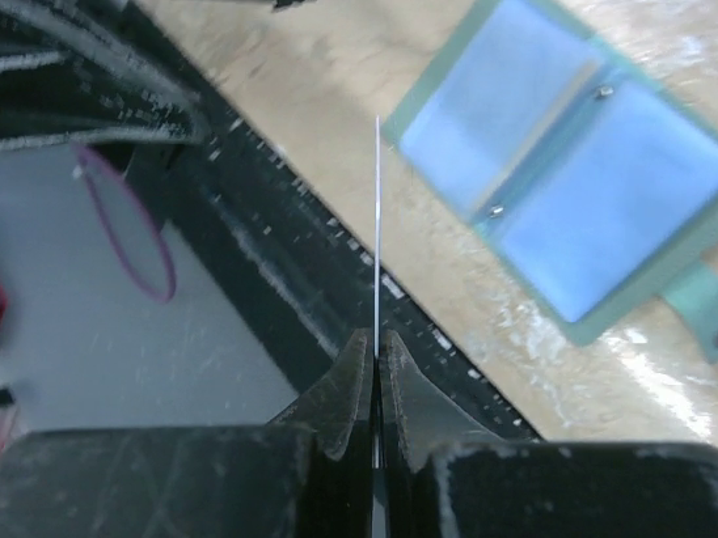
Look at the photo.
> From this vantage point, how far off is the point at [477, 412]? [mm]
Maybe 276 mm.
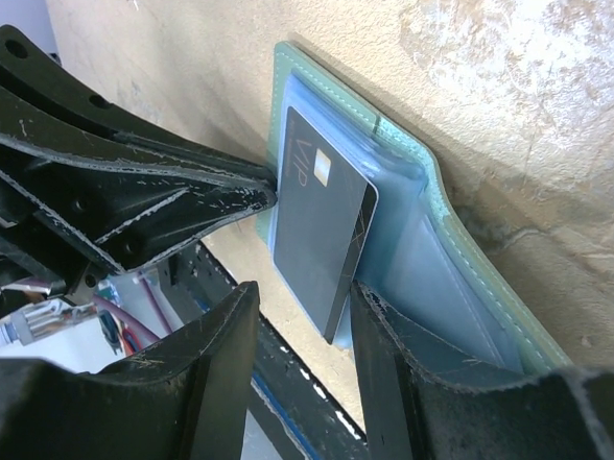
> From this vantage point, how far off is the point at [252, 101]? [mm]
Maybe 192 mm.
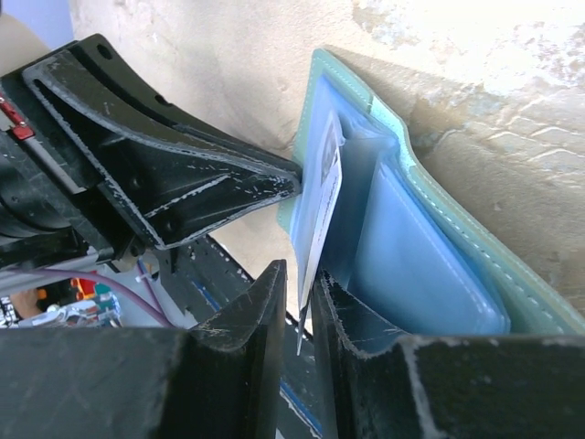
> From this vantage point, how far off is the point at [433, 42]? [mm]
Maybe 126 mm.
